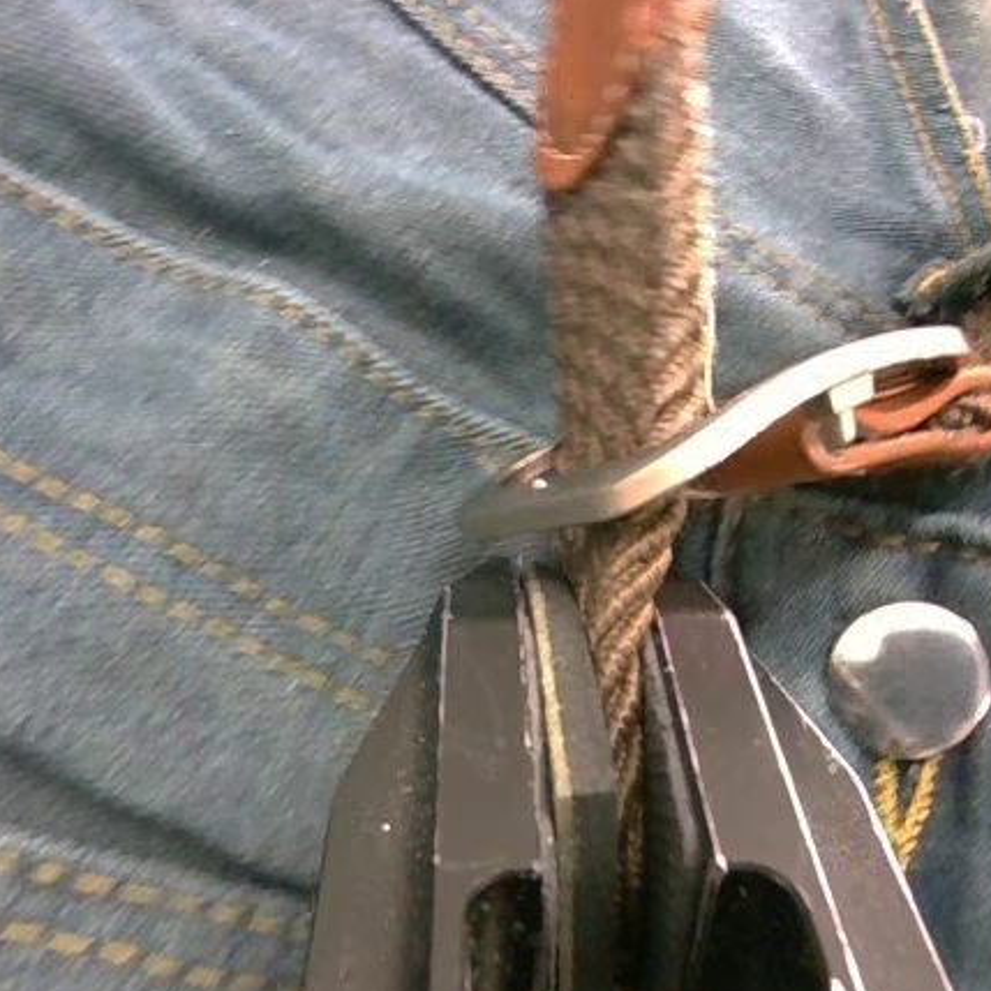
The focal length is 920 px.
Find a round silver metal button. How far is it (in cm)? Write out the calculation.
Position in the image: (911, 677)
Edge pixels: (830, 697), (990, 664)
Apparent size = sqrt((990 - 830)^2 + (697 - 664)^2) = 163 px
Real size: about 1.6 cm
Distance = focal length * real size / apparent size = 920 * 1.6 / 163 = 9.0 cm
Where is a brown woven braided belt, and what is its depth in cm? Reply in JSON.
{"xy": [627, 384], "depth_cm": 7.1}
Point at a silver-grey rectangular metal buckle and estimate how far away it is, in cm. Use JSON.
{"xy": [721, 440], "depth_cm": 7.0}
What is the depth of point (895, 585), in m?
0.098
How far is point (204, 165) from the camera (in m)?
0.117
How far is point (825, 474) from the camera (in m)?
0.081
